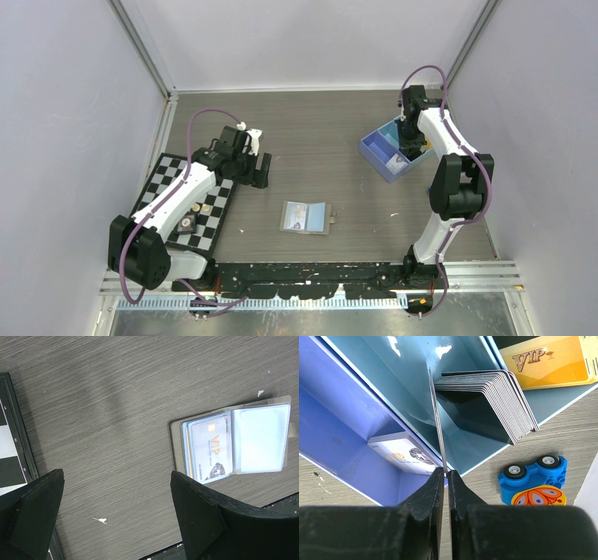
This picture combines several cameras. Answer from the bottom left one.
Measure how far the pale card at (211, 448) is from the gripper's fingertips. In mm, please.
177 mm away.

